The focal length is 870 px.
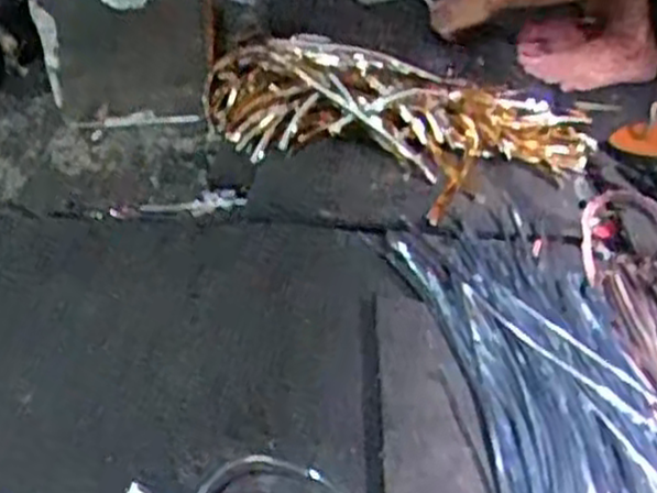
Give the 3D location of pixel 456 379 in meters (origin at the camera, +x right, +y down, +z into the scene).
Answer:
(0.134, 0.139, 0.925)

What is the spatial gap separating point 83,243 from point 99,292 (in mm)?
110

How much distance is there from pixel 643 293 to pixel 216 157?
61.3 centimetres

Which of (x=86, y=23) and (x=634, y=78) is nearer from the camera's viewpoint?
(x=86, y=23)

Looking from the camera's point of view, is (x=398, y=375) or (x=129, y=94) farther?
(x=129, y=94)

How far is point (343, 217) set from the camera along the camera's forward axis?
3.659 feet

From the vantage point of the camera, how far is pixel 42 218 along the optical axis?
116.2 cm

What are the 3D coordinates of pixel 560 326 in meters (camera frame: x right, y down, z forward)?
(0.260, 0.089, 0.989)

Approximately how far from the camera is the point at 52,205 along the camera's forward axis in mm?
1187

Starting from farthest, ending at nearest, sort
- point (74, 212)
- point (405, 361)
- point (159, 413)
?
point (74, 212) > point (405, 361) > point (159, 413)

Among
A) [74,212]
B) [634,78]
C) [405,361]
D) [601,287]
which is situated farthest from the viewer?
[634,78]

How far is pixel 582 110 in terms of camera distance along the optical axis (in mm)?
1340

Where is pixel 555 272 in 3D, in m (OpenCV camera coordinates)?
(0.272, 0.031, 1.057)

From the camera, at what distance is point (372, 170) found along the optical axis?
47.59 inches

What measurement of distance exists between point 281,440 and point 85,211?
48.2 cm

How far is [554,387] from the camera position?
0.93 meters

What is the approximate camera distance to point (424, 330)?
3.180ft

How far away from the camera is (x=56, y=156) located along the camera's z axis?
4.232ft

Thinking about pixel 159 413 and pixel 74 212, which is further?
pixel 74 212

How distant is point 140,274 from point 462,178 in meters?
0.45

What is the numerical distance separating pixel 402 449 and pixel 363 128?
54.0 centimetres

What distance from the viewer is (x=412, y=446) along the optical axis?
2.826 feet

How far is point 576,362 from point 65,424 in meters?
0.54
